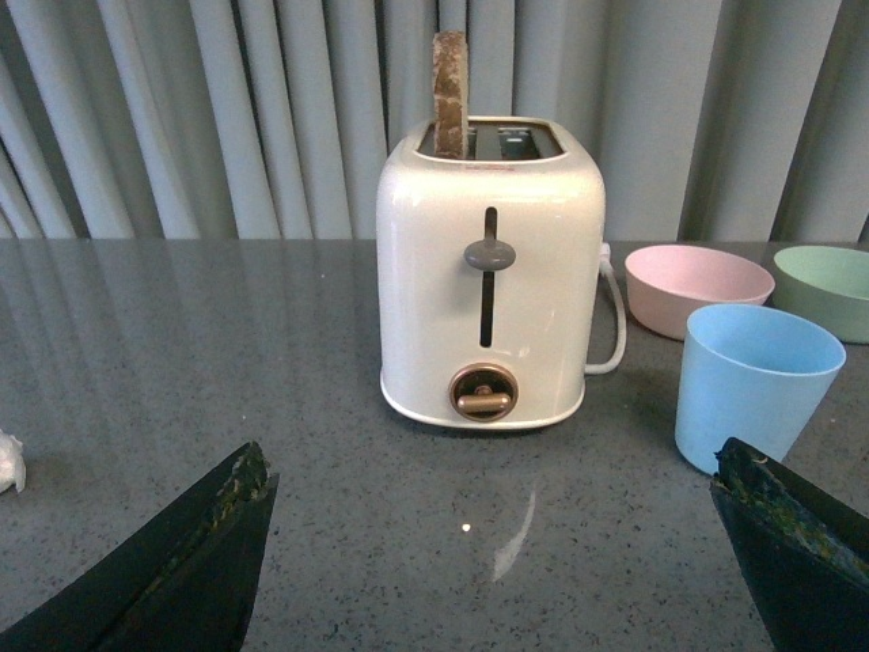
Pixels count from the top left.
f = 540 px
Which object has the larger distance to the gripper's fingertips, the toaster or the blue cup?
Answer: the blue cup
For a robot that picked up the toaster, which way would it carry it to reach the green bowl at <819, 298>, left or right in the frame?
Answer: right
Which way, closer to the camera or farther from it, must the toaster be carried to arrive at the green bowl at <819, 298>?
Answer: farther
